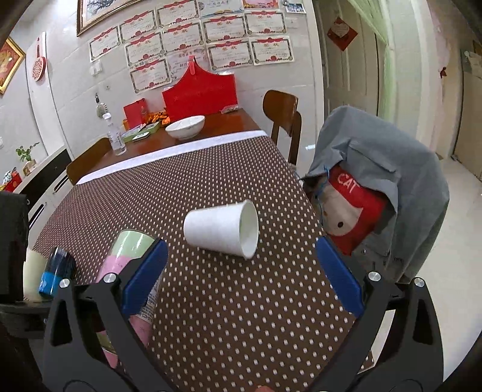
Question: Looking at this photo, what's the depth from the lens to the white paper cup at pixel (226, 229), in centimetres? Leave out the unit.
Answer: 20.9

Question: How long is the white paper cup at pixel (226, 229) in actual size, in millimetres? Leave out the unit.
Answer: 102

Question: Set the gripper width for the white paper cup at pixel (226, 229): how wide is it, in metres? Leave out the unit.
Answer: 0.061

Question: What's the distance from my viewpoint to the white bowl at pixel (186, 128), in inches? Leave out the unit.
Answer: 25.3

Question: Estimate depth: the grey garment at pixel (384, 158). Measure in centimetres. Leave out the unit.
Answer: 35.4

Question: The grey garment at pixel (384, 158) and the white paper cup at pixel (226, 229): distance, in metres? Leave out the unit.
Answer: 0.411

